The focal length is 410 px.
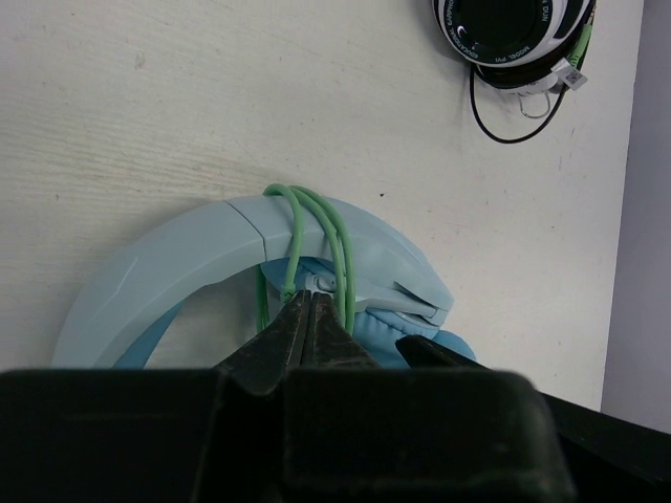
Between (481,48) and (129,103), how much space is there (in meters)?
0.228

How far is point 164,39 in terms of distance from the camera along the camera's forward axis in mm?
195

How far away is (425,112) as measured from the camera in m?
0.307

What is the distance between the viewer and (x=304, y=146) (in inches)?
9.74

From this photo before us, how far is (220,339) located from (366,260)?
0.337 ft

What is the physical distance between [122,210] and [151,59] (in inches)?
2.87

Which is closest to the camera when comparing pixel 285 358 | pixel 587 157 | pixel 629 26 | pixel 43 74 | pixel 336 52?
pixel 285 358

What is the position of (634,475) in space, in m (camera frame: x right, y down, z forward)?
(0.079, 0.056, 0.105)

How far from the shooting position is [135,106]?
0.191 metres

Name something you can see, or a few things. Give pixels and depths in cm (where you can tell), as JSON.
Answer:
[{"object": "pale green cable", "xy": [299, 210]}, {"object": "wide headband", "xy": [178, 262], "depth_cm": 13.6}]

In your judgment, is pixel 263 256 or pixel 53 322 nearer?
pixel 263 256

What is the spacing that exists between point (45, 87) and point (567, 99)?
1.540ft

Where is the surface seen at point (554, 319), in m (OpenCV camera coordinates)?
(0.257, 0.072, 0.463)

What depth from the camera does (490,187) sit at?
365 millimetres

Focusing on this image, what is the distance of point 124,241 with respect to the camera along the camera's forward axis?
0.633ft

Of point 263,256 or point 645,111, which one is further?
point 645,111

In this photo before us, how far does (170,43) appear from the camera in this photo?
197 mm

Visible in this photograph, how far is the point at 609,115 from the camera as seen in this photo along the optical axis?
505mm
